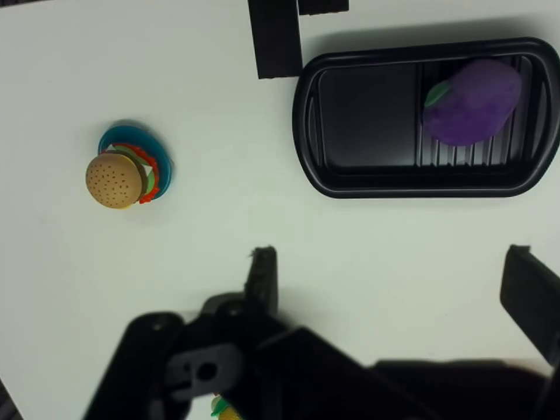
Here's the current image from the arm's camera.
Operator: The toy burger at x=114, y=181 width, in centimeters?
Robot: 8.7 cm
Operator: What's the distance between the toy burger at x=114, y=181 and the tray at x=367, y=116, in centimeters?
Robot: 29.7 cm
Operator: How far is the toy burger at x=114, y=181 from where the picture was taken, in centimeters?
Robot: 49.4 cm
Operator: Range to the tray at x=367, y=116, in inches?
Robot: 18.2 in
